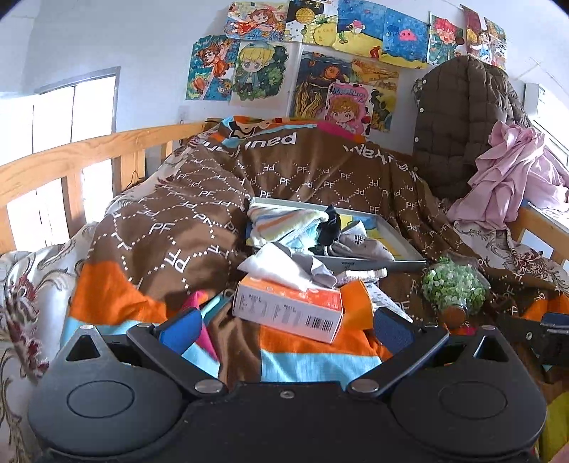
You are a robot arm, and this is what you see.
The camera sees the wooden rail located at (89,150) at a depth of 382 mm.
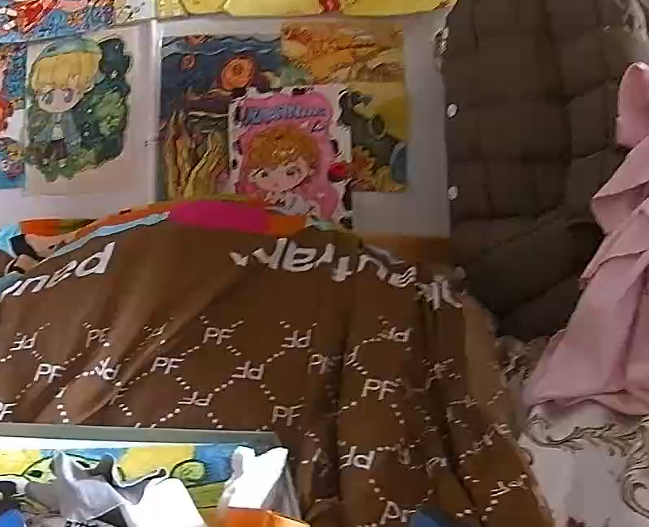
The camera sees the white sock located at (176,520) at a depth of 363 mm.
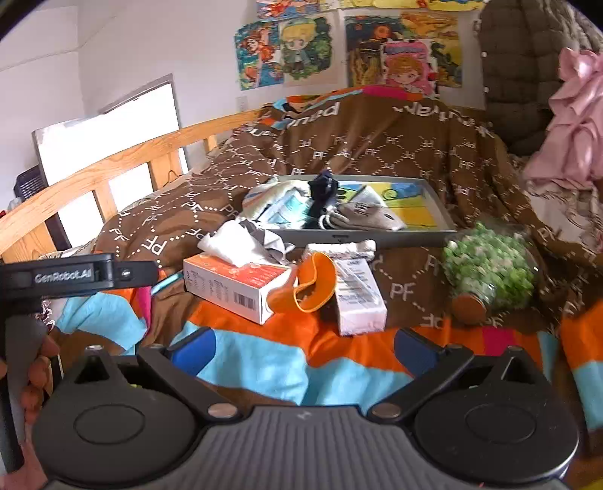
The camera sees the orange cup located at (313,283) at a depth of 341 mm.
